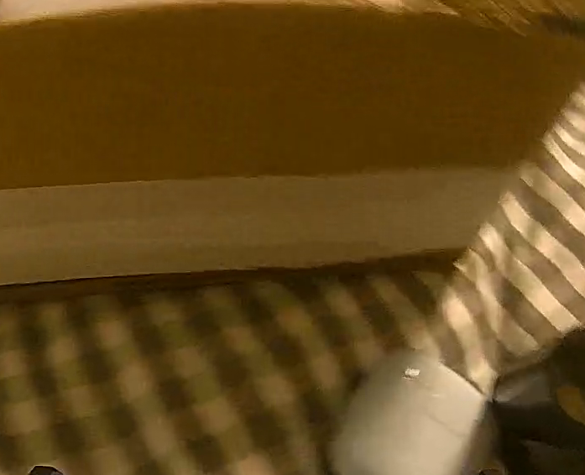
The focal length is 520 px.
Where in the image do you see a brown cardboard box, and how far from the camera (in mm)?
(151, 110), 102 mm

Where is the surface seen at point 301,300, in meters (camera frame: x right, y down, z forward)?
(0.003, 0.021, 0.171)

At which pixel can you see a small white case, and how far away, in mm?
(407,450), 130 mm

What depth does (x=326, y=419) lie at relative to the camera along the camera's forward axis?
147mm

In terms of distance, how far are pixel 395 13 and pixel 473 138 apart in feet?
0.147

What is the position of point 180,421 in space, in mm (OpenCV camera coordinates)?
(-32, 52, 139)

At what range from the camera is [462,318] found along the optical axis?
176 millimetres

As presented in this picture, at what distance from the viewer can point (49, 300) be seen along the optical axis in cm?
16.2

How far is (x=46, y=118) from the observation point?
9.8 centimetres

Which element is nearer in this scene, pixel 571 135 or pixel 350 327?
pixel 350 327

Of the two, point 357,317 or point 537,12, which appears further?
point 357,317

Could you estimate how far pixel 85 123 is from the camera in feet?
0.330

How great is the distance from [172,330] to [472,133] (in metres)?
0.106

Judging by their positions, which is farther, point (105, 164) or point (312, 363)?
point (312, 363)

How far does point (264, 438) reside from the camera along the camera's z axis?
0.456 feet

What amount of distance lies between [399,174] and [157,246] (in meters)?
0.068

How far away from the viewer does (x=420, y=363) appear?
146mm

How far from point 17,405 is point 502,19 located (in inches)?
6.41

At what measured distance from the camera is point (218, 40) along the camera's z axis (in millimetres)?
91
